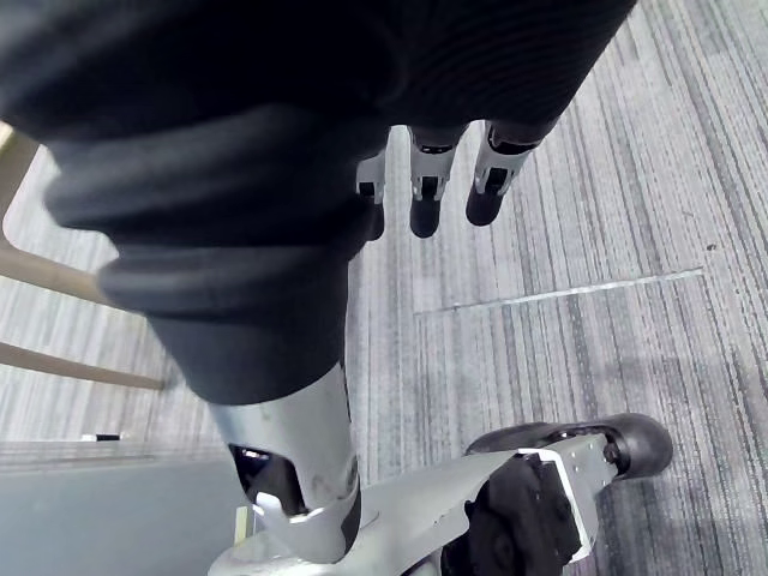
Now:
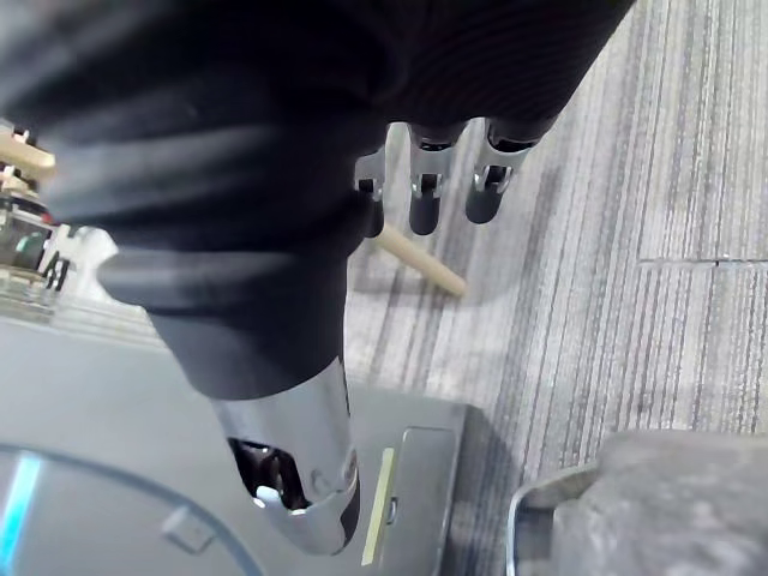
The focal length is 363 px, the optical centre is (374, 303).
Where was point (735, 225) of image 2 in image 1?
[459, 283]
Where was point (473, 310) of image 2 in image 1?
hidden
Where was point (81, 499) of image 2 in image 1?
out of view
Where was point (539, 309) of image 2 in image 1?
[361, 359]
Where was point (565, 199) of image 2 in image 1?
[366, 275]
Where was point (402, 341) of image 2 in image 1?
hidden
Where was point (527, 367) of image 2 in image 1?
[359, 407]
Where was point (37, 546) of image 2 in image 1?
out of view
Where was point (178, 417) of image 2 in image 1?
[36, 525]
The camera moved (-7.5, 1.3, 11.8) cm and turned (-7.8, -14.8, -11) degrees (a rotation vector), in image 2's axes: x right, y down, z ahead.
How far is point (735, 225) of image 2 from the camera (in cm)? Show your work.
In image 1: (459, 283)
Lens distortion: small
Without the rotation = (459, 283) rotated by (7.8, 14.8, 11) degrees = (576, 257)
Shift in x = 576 − 735 = -159 px
Pixels from centre = 576 − 374 = 202 px
Depth = (focal length × move right − pixels from centre × move ahead) / shift = (363 × (-7.5) − 202 × 11.8) / (-159) = (-2722.5 − 2383.6) / (-159) = -5106.1 / (-159) = 32.1 cm
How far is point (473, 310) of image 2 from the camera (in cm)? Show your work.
In image 1: hidden, so can't triangulate
Estimated depth ≈ 46.0 cm
